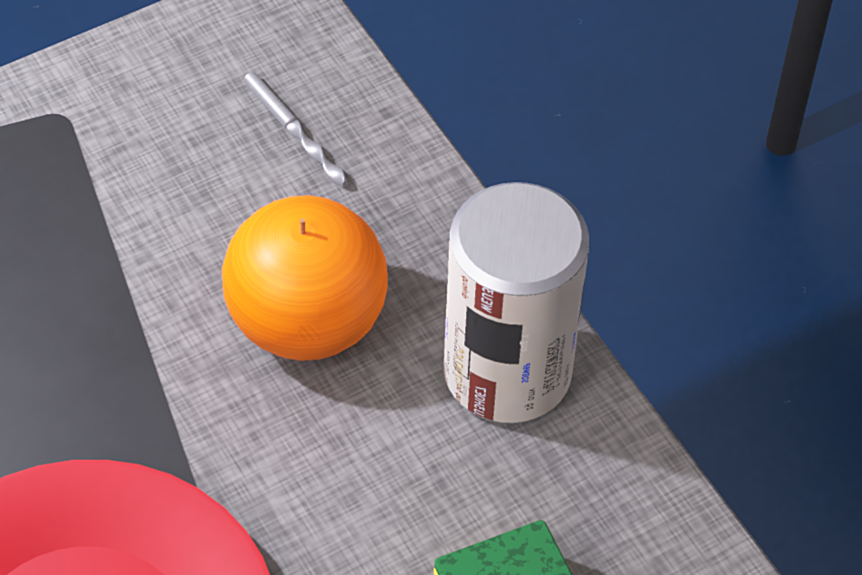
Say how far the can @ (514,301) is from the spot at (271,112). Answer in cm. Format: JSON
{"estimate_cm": 26}
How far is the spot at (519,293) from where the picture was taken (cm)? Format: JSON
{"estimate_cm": 103}
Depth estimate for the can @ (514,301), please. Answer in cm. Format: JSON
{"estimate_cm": 103}
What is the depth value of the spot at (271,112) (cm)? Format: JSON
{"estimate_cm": 124}
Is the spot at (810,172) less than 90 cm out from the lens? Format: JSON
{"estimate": false}
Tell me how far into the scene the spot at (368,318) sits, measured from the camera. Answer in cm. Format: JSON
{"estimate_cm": 111}
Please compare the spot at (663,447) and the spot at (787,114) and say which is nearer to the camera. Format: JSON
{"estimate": "spot at (663,447)"}
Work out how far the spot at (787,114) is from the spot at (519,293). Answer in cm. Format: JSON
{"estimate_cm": 98}
